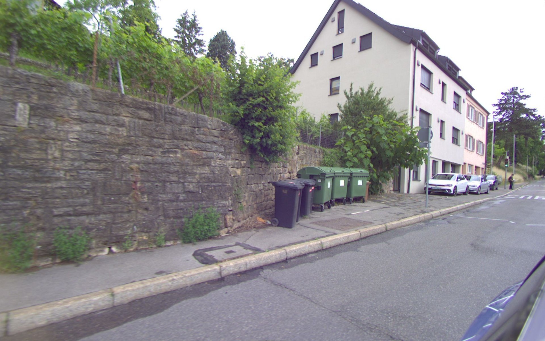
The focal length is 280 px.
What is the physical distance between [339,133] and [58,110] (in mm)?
15669

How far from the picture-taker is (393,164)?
14.8m

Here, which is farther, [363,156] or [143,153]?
[363,156]

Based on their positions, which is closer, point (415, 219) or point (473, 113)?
point (415, 219)

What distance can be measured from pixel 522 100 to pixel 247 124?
81.6m

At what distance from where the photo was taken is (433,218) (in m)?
9.59

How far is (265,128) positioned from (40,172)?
4.41m

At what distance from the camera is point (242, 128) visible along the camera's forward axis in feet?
22.6

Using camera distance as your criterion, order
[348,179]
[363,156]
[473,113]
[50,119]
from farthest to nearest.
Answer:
[473,113] > [363,156] > [348,179] > [50,119]

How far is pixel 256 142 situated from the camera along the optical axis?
7053 millimetres

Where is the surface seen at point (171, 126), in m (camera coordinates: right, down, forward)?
(-1.88, -0.75, 5.41)

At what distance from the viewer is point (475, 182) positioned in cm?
2047

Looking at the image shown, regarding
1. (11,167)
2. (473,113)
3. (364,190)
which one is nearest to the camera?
(11,167)

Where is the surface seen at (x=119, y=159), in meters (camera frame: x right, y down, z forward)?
(-2.50, -0.12, 4.73)

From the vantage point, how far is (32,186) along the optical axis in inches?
154

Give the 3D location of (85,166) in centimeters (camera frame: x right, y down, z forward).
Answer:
(-287, -1, 441)

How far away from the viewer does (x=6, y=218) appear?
3.70 m

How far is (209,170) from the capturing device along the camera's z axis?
19.2 ft

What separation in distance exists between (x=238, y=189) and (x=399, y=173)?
11305mm

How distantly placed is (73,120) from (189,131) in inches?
75.7

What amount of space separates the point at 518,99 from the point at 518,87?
9.04 feet

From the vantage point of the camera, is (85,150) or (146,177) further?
(146,177)

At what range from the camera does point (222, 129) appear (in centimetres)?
624
